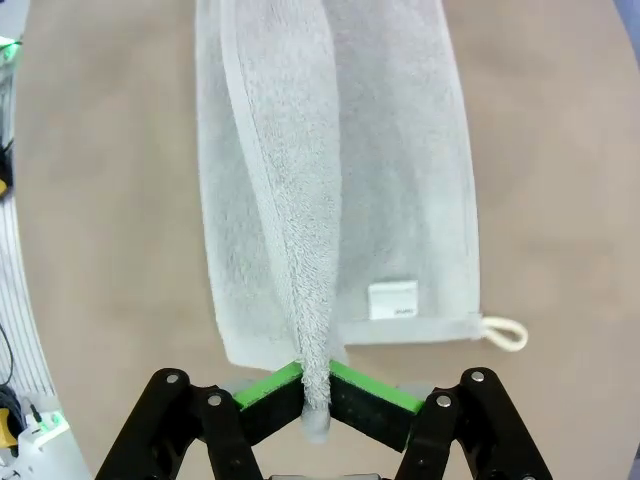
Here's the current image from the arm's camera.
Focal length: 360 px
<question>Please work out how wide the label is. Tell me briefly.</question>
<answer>Measured across, the label comes to 3.2 cm.</answer>
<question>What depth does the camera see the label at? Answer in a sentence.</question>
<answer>By my estimate, the label is 23.2 cm from the camera.</answer>
